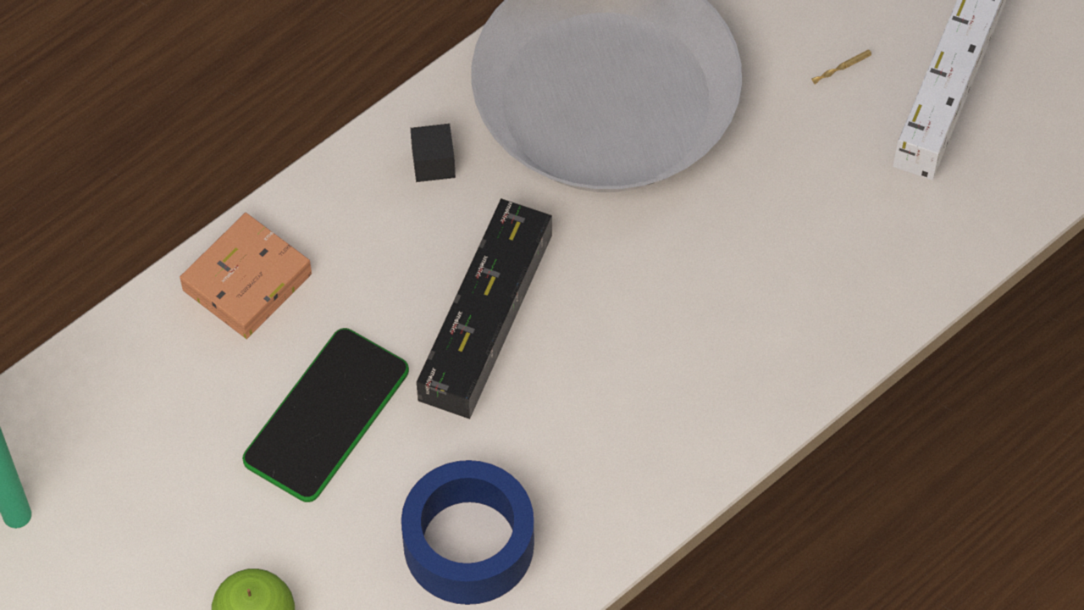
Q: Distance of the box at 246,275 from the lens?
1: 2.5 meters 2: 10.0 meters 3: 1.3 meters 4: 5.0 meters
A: 1
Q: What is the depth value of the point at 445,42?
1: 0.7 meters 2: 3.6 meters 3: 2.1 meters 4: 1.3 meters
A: 2
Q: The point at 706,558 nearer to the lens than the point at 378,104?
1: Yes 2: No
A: 2
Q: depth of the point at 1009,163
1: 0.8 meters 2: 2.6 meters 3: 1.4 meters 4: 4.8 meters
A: 2
